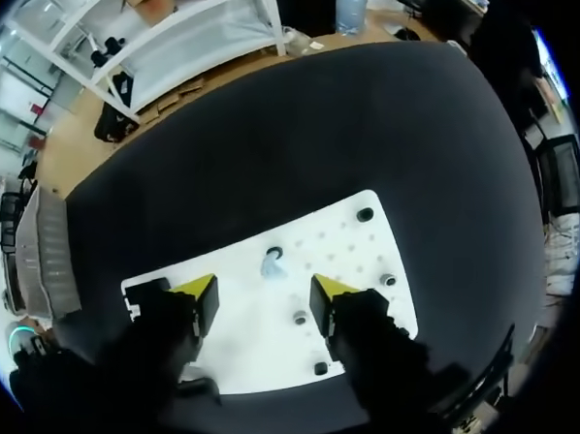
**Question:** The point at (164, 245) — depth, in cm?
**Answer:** 18.3 centimetres

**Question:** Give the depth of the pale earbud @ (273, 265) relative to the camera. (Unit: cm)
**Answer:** 16.9 centimetres

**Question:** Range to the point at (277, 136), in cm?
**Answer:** 18.9 centimetres

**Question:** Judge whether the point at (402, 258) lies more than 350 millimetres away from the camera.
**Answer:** no

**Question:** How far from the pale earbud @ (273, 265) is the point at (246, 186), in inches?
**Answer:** 3.0 inches

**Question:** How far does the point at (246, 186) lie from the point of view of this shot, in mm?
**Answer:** 185 millimetres

